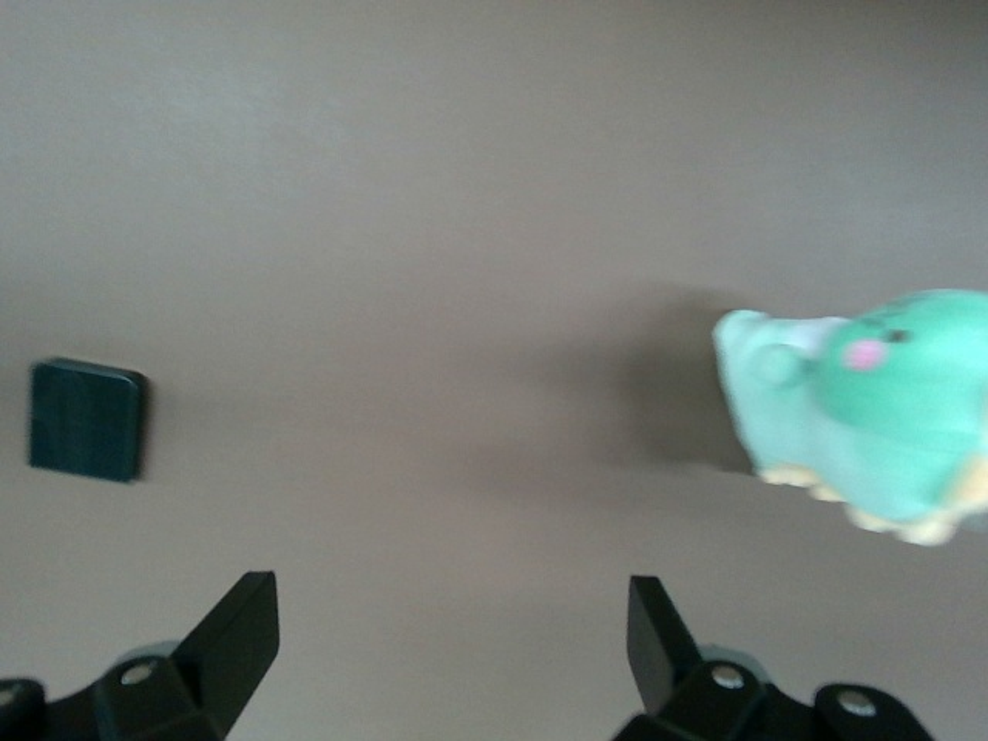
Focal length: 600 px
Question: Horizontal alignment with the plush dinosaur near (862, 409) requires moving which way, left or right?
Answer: right

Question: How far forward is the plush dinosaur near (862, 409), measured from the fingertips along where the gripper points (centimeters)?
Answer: 14.1

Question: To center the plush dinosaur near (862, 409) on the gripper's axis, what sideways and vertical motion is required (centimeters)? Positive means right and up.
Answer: [19.8, 2.5]

